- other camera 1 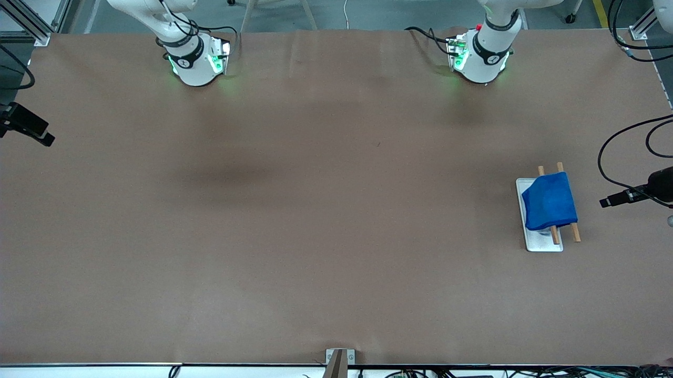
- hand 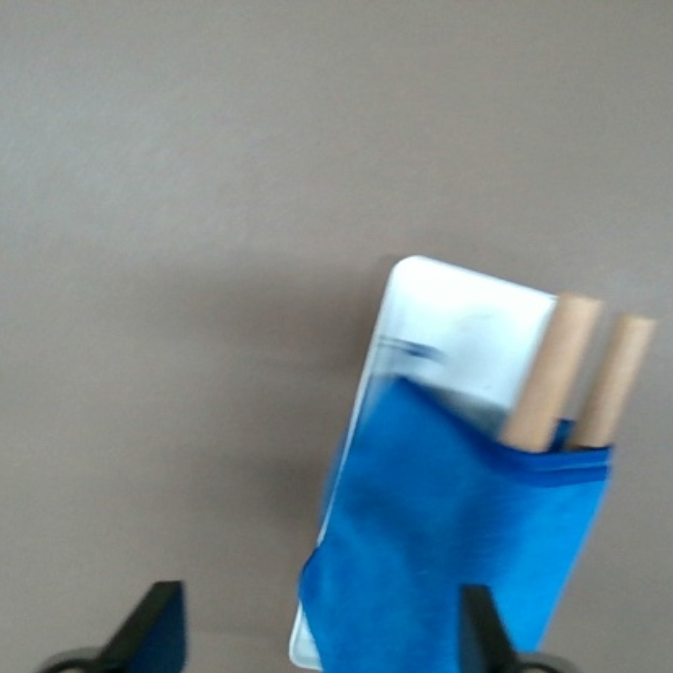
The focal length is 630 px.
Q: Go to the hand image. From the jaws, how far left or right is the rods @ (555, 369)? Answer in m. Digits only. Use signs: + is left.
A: -0.076
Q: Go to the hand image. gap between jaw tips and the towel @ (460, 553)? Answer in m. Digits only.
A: 0.081
